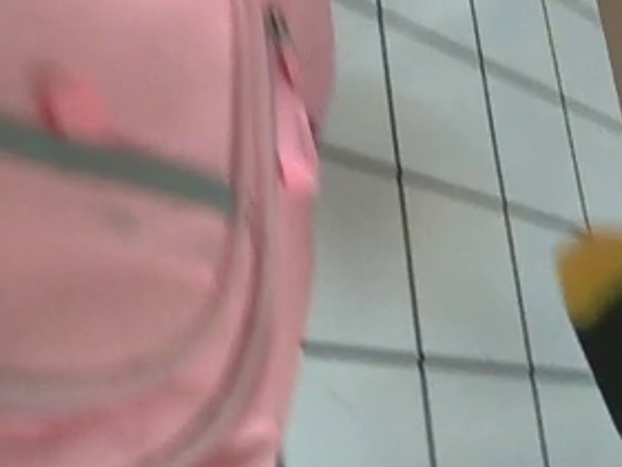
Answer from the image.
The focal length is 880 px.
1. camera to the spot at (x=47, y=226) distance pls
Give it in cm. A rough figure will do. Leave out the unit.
20
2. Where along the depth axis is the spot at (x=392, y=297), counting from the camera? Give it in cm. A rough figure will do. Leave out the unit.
45
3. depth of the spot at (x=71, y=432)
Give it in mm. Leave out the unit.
189
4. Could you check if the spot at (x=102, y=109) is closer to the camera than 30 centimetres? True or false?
true
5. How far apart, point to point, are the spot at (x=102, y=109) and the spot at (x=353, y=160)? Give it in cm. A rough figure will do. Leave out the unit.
25
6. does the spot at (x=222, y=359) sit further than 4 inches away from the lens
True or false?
true
